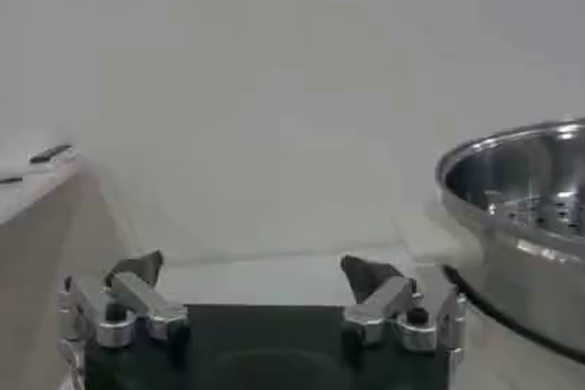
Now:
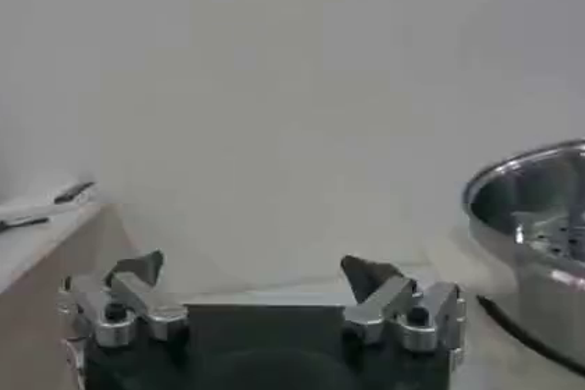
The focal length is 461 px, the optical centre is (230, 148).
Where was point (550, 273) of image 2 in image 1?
[516, 244]
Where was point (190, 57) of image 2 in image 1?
[175, 22]
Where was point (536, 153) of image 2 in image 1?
[514, 133]
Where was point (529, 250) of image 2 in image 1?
[499, 221]
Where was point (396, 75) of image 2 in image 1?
[382, 52]
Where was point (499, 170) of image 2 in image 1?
[475, 147]
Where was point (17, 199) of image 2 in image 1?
out of view
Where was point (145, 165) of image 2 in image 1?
[125, 129]
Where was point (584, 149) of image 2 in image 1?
[560, 131]
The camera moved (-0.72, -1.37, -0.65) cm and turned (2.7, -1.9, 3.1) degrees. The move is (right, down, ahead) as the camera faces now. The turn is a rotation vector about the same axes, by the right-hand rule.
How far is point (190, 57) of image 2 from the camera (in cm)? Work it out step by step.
Match in image 1: (175, 22)
Lens distortion: small
With the camera's turn undone = (175, 22) rotated by (-2.7, 1.9, -3.1) degrees = (185, 48)
Parallax in y = 48 - 57 = -9 px, too small to triangulate
Estimated depth ≈ 74.4 cm
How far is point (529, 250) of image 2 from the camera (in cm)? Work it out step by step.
Match in image 1: (499, 221)
Lens distortion: small
With the camera's turn undone = (499, 221) rotated by (-2.7, 1.9, -3.1) degrees = (526, 230)
Parallax in y = 230 - 250 = -20 px
Pixels from centre = 230 - 148 = 82 px
Depth = (focal length · move down - pixels from centre · move ahead) / parallax = (461 · (-1.37) - 82 · (-0.65)) / (-20) = (-631.57 - (-53.3)) / (-20) = -578.27 / (-20) = 28.9 cm
